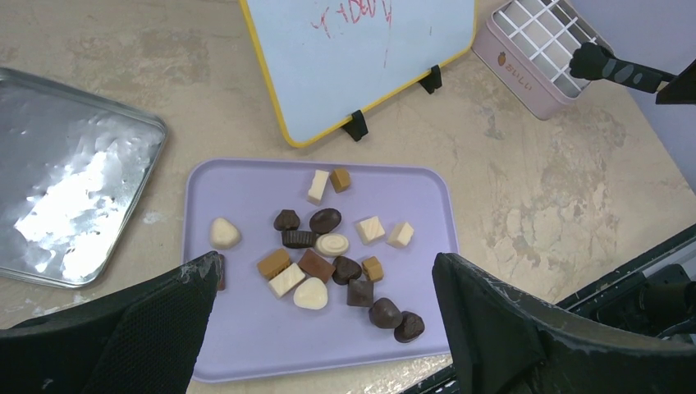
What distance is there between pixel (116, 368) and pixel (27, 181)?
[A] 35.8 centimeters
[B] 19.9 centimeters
[A]

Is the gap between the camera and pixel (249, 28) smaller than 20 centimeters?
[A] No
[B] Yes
[A]

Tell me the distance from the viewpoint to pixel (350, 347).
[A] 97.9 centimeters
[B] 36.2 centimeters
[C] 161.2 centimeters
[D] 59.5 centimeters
[B]

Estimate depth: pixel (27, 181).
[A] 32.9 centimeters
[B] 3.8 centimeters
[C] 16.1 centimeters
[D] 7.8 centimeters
[A]

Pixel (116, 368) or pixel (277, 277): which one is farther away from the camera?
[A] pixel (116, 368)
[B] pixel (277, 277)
[B]

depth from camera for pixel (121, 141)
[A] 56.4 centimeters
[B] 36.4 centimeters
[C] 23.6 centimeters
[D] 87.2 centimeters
[B]

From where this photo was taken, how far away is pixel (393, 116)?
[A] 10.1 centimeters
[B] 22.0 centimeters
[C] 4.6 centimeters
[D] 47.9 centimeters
[D]

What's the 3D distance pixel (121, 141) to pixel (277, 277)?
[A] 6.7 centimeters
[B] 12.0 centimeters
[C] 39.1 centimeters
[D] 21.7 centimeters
[D]

